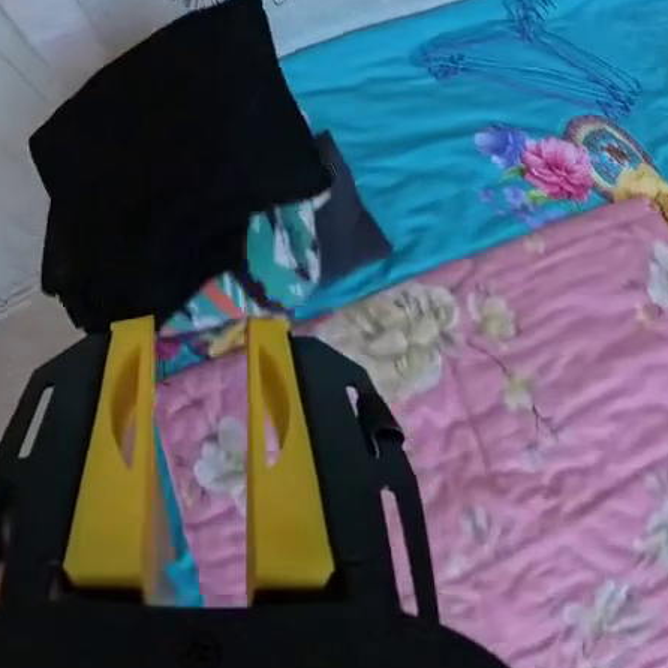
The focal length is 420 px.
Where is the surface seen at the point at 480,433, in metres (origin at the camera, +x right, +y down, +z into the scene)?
(0.207, 0.134, 0.584)

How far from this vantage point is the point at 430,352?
24.79 inches

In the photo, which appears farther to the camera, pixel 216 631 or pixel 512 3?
pixel 512 3

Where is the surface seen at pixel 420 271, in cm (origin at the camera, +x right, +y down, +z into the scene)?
(13.7, -9.5, 67.3)

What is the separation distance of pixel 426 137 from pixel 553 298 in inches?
14.20

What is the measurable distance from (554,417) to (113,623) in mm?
642

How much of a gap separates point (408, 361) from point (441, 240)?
20.8cm

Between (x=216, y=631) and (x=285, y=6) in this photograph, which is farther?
(x=285, y=6)

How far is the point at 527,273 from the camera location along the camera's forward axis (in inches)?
25.74

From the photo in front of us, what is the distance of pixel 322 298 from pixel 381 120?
378mm

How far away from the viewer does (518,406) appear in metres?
0.590

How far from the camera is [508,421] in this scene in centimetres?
58.5

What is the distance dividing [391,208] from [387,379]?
0.947 ft

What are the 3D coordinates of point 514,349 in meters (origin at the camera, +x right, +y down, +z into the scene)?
(0.267, 0.023, 0.618)

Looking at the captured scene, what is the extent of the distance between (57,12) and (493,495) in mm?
1122

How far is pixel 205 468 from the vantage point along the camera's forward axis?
24.03 inches

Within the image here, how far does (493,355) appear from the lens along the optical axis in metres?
0.618

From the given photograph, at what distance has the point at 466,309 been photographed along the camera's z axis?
64.6 centimetres

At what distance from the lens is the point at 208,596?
54.9 cm

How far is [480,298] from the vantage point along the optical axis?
2.130ft

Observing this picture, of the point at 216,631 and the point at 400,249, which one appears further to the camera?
the point at 400,249

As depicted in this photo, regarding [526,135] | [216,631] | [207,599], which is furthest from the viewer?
[526,135]

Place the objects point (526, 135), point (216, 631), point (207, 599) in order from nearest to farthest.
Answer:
point (216, 631) < point (207, 599) < point (526, 135)
